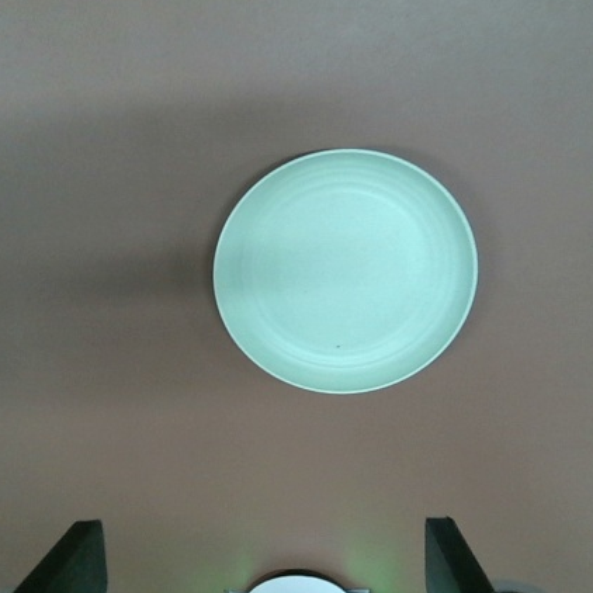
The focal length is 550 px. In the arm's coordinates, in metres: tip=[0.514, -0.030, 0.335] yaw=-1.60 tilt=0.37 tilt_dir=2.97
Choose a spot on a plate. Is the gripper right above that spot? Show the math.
Plate: pixel (346, 267)
Where the gripper would land: (304, 218)
Error right in the picture ≈ 0.036 m
Error up in the picture ≈ -0.045 m
Picture right, in the arm's axes = (cos(yaw), sin(yaw)) = (cos(-1.60), sin(-1.60)) = (-0.029, -1.000)
Picture up, in the arm's axes = (-sin(yaw), cos(yaw)) = (1.000, -0.029)
Move = error right × picture right + error up × picture up = 0.036 × (-0.029, -1.000) + (-0.045) × (1.000, -0.029) = (-0.046, -0.035) m
Goal = tip + move = (0.514, -0.030) + (-0.046, -0.035) = (0.468, -0.065) m
Length of the move = √((-0.046)² + (-0.035)²) = 0.058 m
Lined up (within 0.02 m)? 0.058 ≥ 0.02, so no
